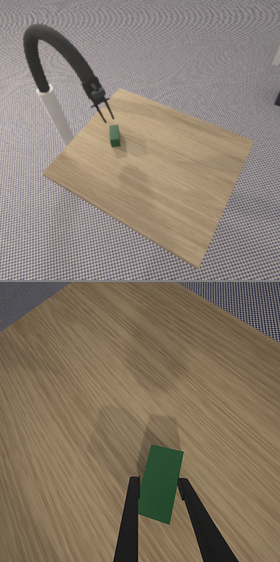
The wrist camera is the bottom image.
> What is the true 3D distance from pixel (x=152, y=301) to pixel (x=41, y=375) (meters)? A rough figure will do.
0.30
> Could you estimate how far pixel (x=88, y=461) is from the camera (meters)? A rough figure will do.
0.30
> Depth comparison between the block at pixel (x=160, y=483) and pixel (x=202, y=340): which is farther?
pixel (x=202, y=340)
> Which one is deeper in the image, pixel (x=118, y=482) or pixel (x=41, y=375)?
pixel (x=41, y=375)
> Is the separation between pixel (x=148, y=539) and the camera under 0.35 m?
yes
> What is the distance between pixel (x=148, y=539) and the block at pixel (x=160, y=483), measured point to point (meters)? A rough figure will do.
0.10
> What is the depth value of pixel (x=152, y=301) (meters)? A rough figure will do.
0.41
